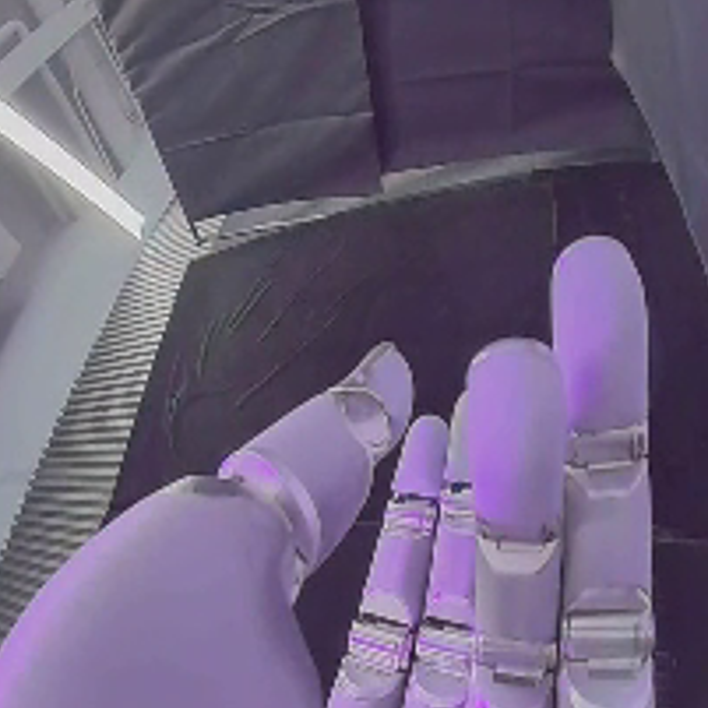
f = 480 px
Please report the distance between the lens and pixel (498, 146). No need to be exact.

117 centimeters

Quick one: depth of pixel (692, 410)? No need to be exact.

74 centimeters

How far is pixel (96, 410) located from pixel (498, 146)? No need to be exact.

123 centimeters

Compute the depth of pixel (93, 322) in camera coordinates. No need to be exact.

168 centimeters

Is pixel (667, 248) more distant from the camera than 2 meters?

no

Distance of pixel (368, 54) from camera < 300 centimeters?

yes

